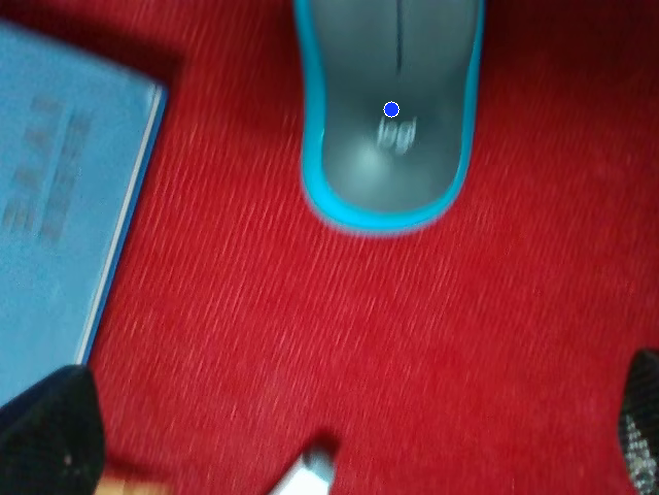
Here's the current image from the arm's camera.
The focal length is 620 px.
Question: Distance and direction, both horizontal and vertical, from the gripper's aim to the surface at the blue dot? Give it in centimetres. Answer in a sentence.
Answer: I'd say 1.3 cm right and 4.4 cm up.

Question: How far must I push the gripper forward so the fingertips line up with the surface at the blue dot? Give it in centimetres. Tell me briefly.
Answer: 7.8 cm.

